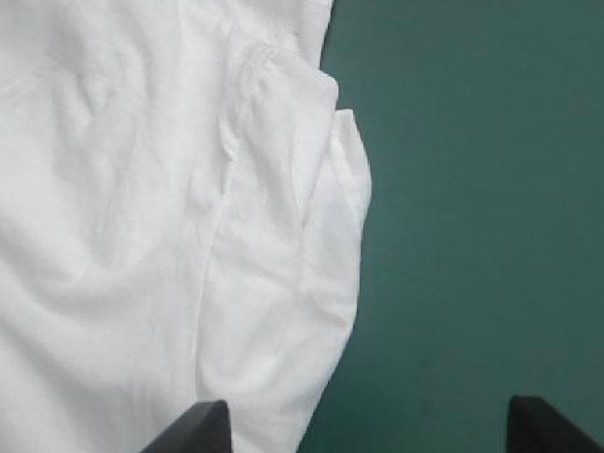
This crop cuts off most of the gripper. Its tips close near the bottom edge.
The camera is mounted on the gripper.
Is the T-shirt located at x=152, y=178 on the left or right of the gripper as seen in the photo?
left

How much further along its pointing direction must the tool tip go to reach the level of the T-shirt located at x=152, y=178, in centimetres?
19.4

